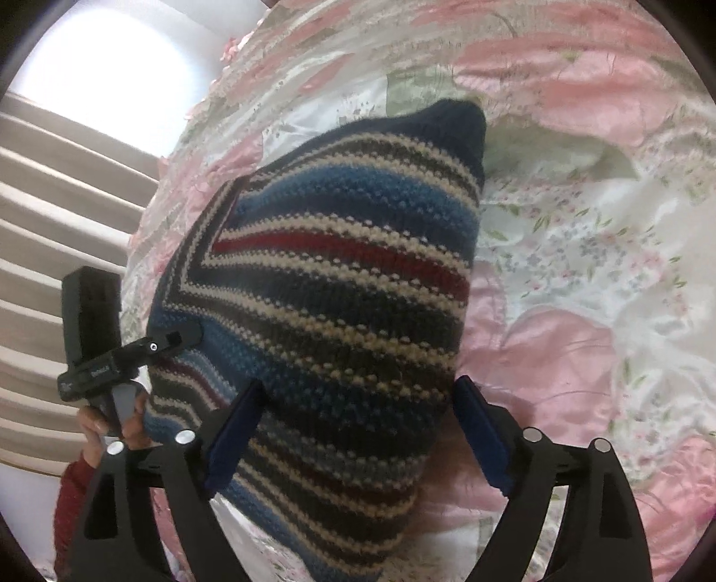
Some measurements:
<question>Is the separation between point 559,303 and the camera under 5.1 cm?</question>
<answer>No</answer>
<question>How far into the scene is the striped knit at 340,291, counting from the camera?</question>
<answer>11 cm</answer>
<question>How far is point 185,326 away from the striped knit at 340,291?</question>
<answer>13 cm</answer>
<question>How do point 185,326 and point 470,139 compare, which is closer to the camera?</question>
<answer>Point 470,139</answer>
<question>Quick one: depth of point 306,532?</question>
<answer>10 cm</answer>
